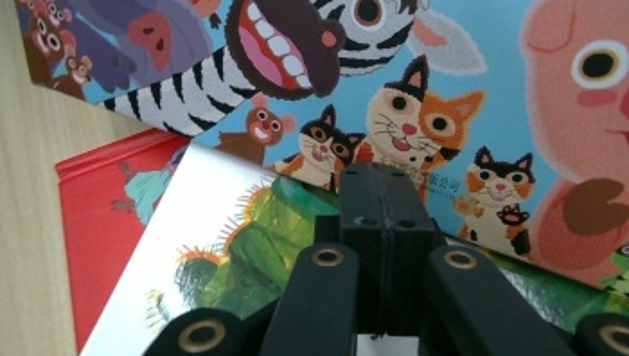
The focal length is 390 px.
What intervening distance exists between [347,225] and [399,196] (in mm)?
15

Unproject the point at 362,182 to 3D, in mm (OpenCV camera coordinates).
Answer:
(10, 1, 85)

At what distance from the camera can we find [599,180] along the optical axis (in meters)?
0.086

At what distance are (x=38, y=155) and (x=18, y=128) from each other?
0.065 feet

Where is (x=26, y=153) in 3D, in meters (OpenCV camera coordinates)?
(-0.118, -0.010, 0.164)

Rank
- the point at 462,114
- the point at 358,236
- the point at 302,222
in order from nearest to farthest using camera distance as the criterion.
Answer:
the point at 358,236, the point at 462,114, the point at 302,222

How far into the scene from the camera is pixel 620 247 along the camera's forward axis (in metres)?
0.090

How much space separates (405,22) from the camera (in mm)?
86

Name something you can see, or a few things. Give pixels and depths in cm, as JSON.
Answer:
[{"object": "caterpillar book", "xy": [212, 247], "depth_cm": 11.2}, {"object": "picture book", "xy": [493, 58], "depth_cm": 8.3}]

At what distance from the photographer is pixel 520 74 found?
0.082 m

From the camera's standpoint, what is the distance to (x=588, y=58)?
7.5cm

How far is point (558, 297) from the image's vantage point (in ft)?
0.332

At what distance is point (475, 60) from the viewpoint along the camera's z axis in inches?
3.32

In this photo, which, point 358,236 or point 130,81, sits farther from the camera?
point 130,81

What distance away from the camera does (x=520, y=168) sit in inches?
3.60

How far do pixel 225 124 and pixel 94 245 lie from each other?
6.1 cm

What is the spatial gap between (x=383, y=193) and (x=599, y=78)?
5.0 centimetres

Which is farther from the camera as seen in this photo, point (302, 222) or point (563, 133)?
point (302, 222)
